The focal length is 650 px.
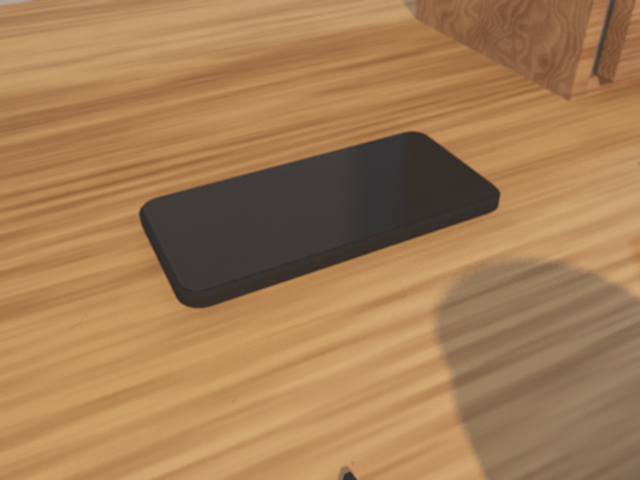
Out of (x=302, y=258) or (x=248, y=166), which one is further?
(x=248, y=166)

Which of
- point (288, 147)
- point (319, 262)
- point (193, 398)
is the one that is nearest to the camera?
point (193, 398)

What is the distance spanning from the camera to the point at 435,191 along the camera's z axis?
27.4 centimetres

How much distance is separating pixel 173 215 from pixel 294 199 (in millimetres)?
50

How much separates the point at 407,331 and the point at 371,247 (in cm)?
4.2

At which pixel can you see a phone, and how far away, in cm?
(309, 215), 26.1 cm

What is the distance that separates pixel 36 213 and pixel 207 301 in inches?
4.05

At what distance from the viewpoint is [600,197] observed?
0.283m

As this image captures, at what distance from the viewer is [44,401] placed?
7.82 inches

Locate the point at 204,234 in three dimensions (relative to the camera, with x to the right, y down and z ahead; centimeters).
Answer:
(-4.5, -0.2, 25.2)

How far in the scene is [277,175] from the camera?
11.24 inches

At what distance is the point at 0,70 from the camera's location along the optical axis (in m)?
0.403

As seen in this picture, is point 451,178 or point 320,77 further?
point 320,77

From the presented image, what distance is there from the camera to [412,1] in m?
0.501

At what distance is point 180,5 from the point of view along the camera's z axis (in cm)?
50.0

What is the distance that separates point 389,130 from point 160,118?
0.404 feet

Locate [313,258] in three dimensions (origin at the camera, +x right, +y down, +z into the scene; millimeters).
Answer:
(-2, 7, 240)

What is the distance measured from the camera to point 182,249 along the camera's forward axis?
244mm
